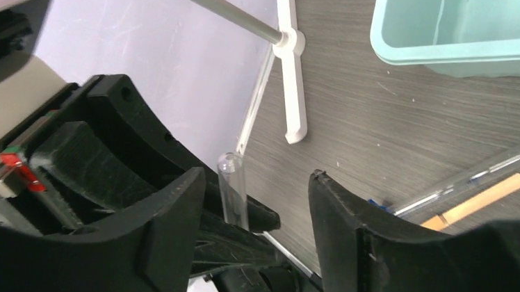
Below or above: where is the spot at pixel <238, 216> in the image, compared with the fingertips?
Below.
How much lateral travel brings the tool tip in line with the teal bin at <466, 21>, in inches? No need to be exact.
Right: 10 in.
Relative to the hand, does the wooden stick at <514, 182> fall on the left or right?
Right.
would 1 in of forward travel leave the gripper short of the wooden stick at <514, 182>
Yes.
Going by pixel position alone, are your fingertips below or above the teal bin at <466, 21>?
Below.
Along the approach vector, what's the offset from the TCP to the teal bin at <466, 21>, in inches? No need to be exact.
10 in.
